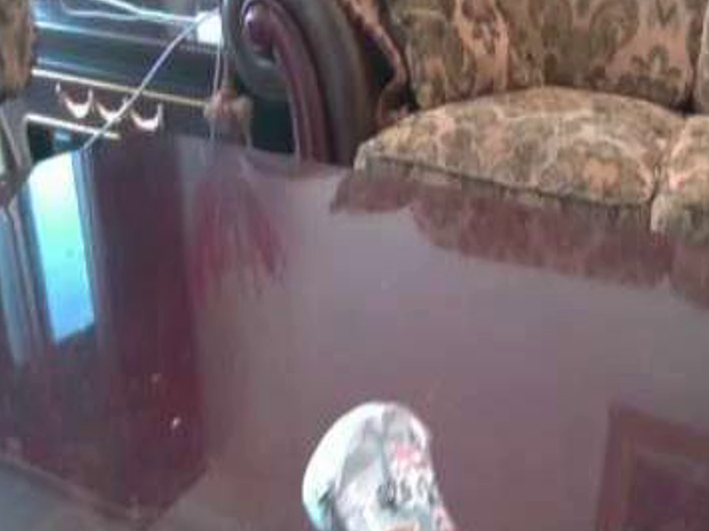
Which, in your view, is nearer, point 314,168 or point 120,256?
point 120,256

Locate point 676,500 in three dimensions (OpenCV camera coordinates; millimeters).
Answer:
(178, 97, 333)

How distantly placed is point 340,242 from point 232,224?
113 mm

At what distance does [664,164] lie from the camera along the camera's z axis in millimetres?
1117

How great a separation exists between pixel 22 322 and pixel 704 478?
0.475 metres

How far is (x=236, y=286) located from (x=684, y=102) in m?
1.295

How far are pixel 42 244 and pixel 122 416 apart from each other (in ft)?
0.880

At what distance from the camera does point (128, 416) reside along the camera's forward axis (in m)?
0.409

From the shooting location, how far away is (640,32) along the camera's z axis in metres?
1.503

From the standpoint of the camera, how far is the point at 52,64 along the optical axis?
1.785m

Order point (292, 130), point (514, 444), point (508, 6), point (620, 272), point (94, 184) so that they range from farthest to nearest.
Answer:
point (508, 6)
point (292, 130)
point (94, 184)
point (620, 272)
point (514, 444)

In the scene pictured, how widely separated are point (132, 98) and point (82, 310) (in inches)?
48.03

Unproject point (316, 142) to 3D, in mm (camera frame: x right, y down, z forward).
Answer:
(-69, -181, 1337)

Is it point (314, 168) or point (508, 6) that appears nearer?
point (314, 168)

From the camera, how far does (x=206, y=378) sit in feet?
1.457

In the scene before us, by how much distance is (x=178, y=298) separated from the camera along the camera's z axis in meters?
0.540

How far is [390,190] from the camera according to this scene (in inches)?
29.94

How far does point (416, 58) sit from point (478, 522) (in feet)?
3.524

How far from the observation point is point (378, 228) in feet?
2.170

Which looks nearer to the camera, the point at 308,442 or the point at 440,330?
the point at 308,442

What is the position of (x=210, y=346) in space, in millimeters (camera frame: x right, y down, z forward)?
(-100, 44, 477)

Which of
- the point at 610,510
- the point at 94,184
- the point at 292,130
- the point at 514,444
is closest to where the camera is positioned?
the point at 610,510

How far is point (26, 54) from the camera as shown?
123.2 cm
